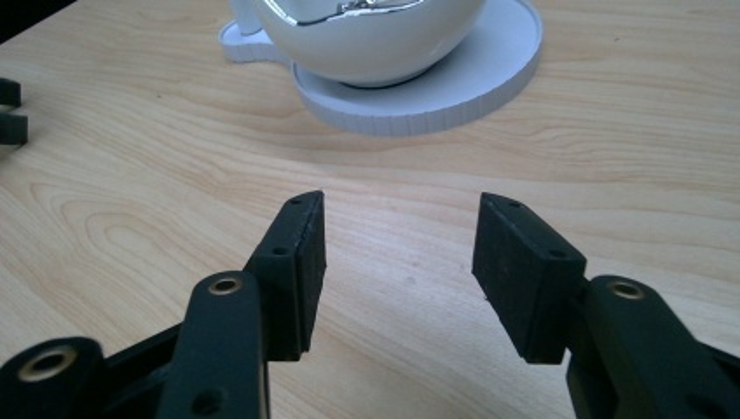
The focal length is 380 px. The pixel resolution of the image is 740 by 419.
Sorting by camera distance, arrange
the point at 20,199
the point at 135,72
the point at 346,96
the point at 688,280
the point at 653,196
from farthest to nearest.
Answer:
the point at 135,72, the point at 20,199, the point at 346,96, the point at 653,196, the point at 688,280

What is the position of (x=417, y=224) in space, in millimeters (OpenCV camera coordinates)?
(23, 7, 181)

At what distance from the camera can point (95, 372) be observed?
54 millimetres

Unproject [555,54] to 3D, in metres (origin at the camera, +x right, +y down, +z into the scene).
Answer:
(0.118, -0.098, 0.239)

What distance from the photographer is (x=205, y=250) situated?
0.646 feet

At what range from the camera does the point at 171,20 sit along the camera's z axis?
1.332ft

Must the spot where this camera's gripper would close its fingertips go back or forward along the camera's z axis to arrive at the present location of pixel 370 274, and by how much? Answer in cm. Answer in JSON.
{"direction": "forward", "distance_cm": 5.7}

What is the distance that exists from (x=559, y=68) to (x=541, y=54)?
0.02 metres

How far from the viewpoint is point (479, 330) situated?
0.479 feet

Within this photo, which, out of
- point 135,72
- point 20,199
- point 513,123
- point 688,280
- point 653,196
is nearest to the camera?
point 688,280

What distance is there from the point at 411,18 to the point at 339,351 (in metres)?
0.15

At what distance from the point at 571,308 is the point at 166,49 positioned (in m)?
0.41

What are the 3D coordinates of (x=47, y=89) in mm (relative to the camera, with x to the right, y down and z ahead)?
(-307, -114, 359)

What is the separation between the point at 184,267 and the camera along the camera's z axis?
19.3 cm

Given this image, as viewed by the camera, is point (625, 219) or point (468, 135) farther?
point (468, 135)

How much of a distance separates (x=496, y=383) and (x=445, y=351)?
0.067 feet

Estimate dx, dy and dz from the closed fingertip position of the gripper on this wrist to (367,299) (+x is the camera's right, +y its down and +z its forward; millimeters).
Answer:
(-10, 32, 51)

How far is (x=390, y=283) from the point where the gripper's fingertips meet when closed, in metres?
0.06

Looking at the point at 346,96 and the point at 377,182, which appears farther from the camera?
the point at 346,96

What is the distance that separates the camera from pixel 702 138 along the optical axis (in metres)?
0.18

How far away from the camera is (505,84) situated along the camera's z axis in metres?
0.21

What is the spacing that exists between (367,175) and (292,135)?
0.07 meters

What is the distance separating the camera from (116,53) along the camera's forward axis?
15.02 inches

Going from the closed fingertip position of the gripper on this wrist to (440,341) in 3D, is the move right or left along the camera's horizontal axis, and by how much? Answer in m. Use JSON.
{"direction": "right", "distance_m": 0.019}

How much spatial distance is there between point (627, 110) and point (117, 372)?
0.782ft

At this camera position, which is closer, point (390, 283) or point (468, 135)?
point (390, 283)

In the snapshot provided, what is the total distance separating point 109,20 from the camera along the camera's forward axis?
0.45m
